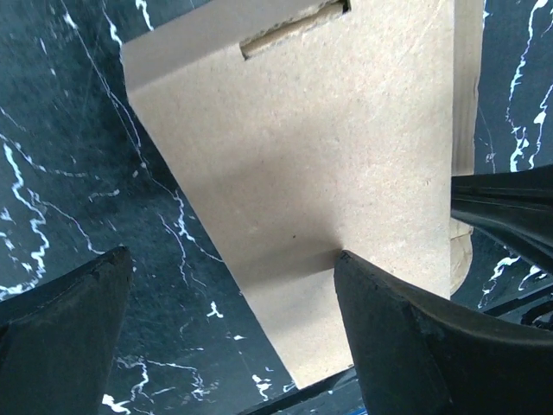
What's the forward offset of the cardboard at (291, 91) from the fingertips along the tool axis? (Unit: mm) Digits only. 9
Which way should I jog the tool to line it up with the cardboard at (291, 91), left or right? right
